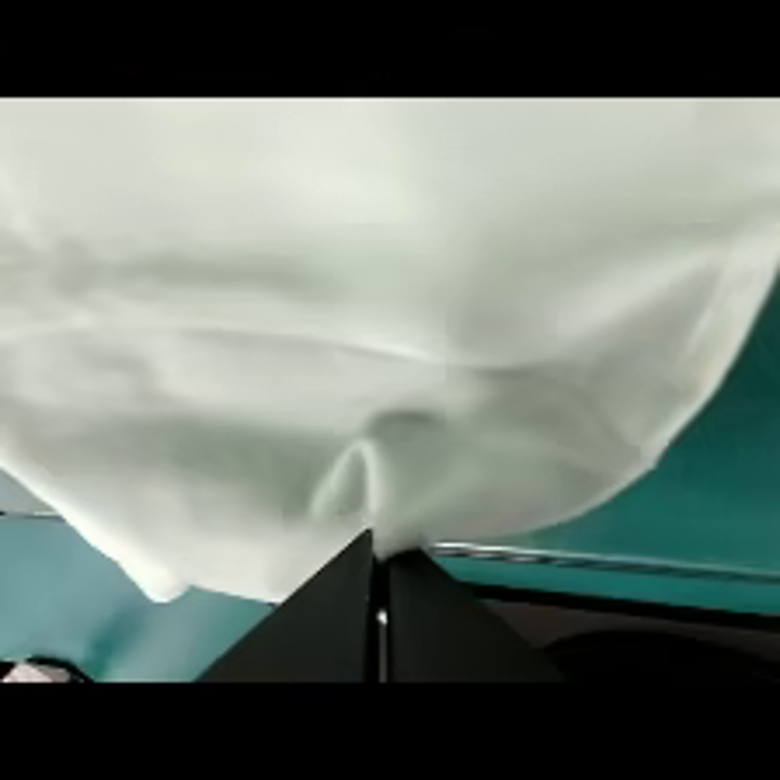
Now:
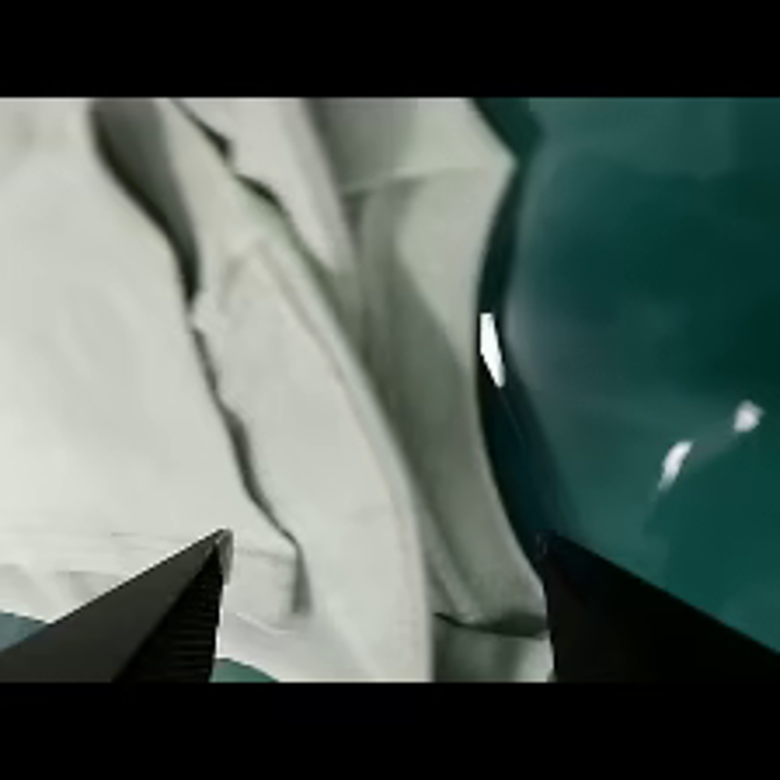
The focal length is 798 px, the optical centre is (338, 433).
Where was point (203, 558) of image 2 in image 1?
on the gripper
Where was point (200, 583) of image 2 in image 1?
on the gripper
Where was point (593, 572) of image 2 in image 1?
on the gripper
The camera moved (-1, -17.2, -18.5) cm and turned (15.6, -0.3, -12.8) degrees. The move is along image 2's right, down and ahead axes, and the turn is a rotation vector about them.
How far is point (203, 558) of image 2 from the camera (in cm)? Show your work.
In image 1: it moves with the camera, so can't triangulate
Estimated depth ≈ 14.9 cm
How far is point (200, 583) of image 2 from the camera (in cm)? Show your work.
In image 1: it moves with the camera, so can't triangulate
Estimated depth ≈ 14.6 cm
